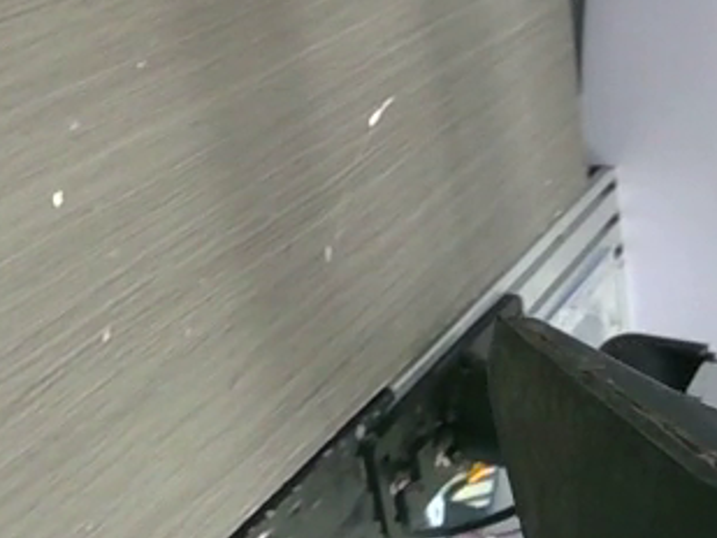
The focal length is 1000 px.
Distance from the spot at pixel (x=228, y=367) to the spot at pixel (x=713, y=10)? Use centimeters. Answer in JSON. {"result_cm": 50.7}
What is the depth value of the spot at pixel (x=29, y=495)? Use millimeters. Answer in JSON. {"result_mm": 375}
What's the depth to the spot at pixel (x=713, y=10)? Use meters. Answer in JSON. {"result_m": 0.778}
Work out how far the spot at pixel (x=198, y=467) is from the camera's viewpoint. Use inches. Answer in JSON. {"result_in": 18.0}
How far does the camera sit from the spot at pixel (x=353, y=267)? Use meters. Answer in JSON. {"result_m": 0.552}
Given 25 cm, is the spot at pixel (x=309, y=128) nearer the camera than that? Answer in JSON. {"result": false}
